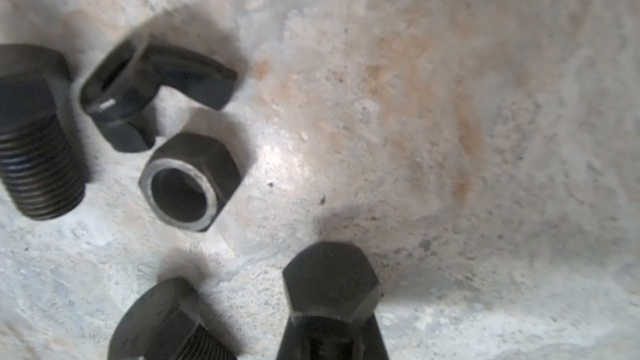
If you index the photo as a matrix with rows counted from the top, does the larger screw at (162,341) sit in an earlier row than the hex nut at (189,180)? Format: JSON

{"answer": "no"}

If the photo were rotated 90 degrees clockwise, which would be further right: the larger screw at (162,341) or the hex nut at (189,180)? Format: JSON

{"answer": "the hex nut"}

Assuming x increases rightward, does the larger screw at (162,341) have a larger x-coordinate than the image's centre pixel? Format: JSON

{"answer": "no"}

